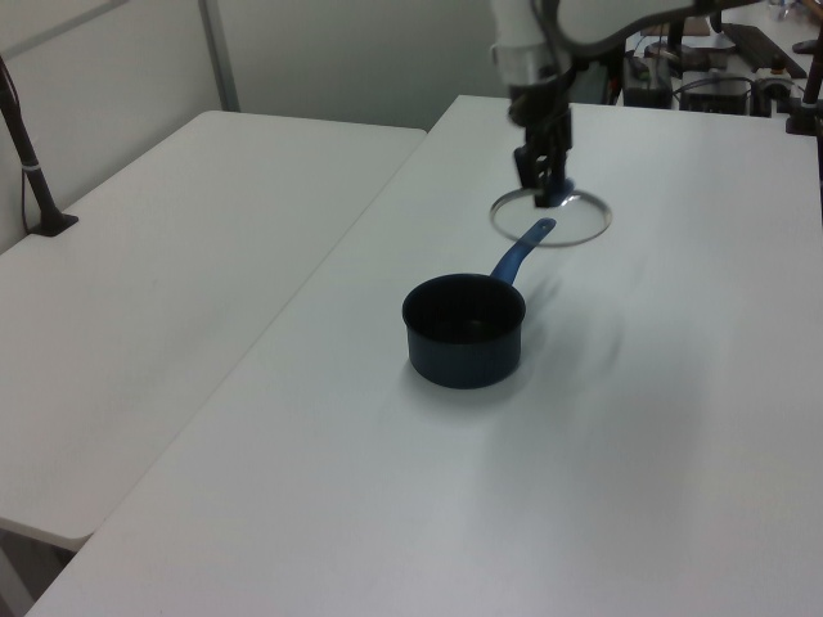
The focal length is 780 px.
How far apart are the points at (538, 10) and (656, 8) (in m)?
0.156
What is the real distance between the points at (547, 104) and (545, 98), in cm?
0.9
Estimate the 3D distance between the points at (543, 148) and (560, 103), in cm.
6.2
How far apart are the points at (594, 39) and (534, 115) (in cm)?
17.5
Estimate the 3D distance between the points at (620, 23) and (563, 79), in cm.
17.7
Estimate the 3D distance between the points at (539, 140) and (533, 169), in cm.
3.7
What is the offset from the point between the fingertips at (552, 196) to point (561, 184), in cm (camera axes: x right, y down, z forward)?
1.6, -1.9, 1.5
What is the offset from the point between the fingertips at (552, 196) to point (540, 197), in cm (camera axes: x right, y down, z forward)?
-2.3, 0.7, -4.0
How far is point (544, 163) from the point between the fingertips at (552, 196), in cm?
7.5
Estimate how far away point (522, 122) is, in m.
1.011
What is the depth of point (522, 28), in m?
0.930
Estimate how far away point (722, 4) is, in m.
0.797
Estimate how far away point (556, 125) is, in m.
1.043
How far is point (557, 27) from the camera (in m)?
0.836
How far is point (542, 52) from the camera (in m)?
0.941
